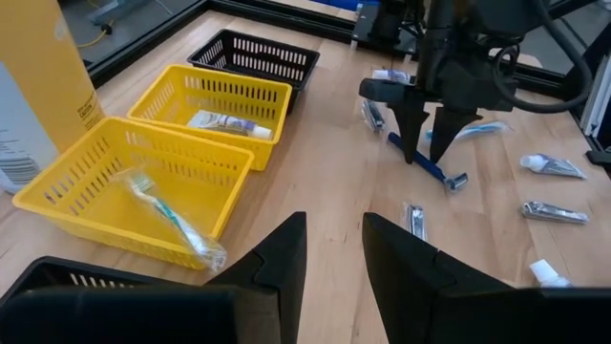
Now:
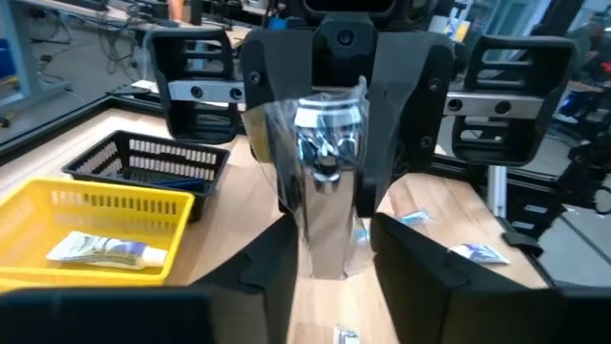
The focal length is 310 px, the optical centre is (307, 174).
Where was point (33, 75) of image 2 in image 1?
out of view
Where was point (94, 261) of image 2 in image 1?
[220, 131]
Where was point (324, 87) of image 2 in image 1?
out of view
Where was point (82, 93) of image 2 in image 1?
[166, 0]
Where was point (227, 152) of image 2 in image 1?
[317, 54]
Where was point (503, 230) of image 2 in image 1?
[589, 149]
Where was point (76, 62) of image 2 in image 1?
out of view
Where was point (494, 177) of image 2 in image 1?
[595, 92]
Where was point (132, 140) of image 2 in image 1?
[235, 39]
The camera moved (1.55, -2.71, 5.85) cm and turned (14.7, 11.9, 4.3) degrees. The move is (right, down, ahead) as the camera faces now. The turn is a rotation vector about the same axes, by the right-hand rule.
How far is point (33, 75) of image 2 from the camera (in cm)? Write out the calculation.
Same point in image 1: out of view, so can't triangulate
Estimated depth ≈ 229.0 cm
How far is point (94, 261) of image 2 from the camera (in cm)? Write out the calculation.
Same point in image 1: (220, 131)
Lens distortion: small
With the camera's turn undone = (220, 131) rotated by (-14.7, -11.9, -4.3) degrees = (145, 221)
Shift in x = 145 - 94 = 51 px
Pixels from centre = 145 - 307 = -162 px
Depth = (focal length × move right - pixels from centre × move ahead) / shift = (310 × 1.55 - (-162) × 5.85) / 51 = (480.5 - (-947.7)) / 51 = 1428.2 / 51 = 28.0 cm
